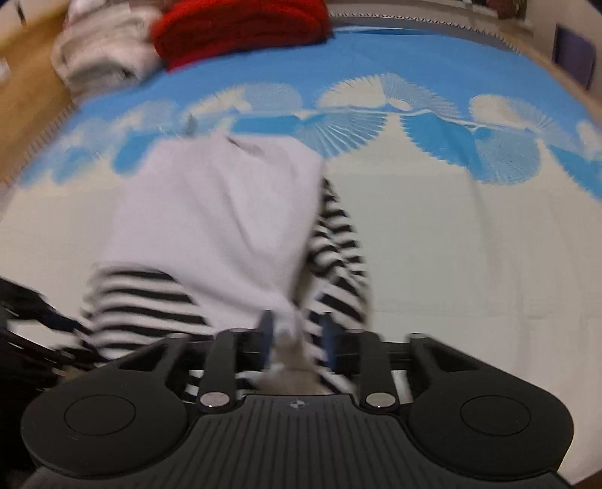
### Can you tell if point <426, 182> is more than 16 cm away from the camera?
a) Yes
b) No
a)

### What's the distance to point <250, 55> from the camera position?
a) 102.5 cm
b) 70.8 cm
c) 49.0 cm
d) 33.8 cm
b)

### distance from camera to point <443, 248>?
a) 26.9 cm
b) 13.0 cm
a)

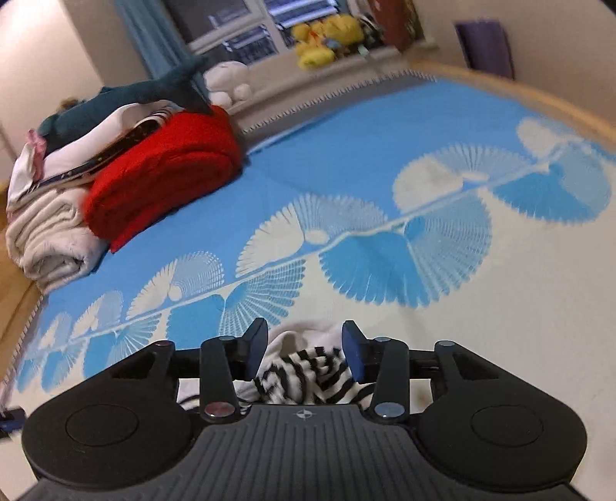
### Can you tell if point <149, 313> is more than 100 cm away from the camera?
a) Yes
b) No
b)

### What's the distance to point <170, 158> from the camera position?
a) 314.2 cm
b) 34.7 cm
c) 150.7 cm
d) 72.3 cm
d)

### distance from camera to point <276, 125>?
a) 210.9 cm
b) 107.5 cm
b)

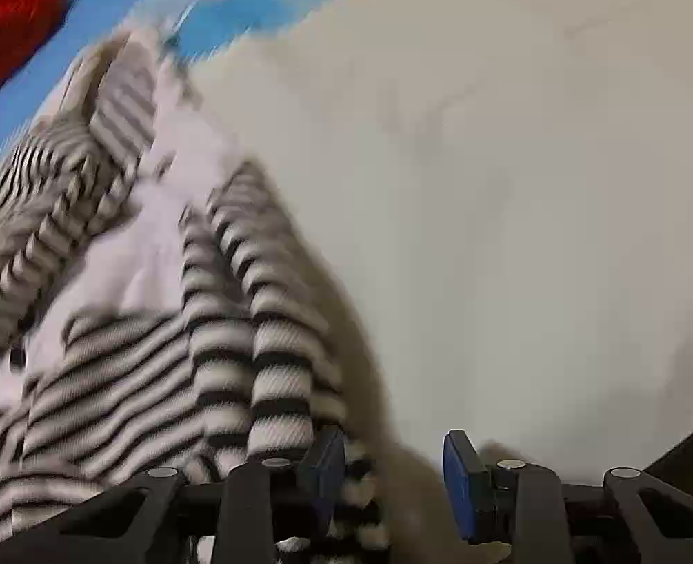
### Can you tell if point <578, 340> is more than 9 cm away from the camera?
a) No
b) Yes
b)

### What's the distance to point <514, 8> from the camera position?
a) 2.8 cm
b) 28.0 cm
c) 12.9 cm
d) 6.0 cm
b)

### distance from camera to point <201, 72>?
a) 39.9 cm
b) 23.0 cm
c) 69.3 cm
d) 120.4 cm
a)

